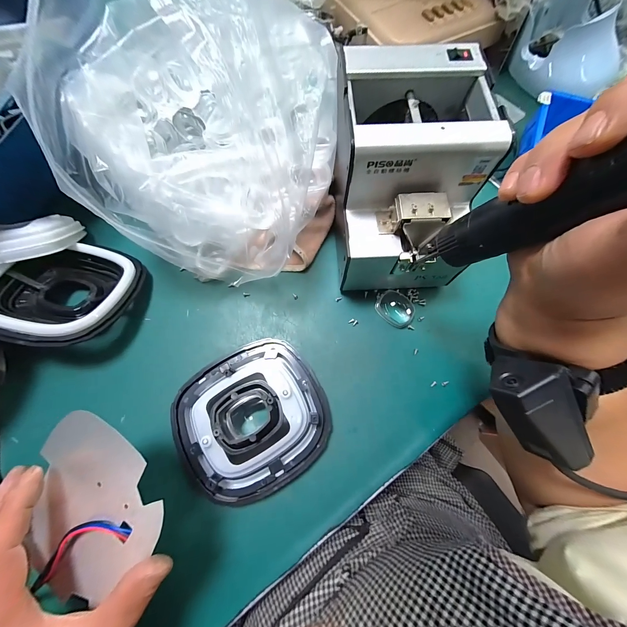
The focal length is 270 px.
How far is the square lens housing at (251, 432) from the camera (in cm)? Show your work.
Edges: (184, 463), (319, 383)
True size: about 15.1 cm
Size in the image = sqrt((319 - 184)^2 + (463 - 383)^2) = 157 px
Distance = focal length * true size / size in the image = 270 * 15.1 / 157 = 26.0 cm
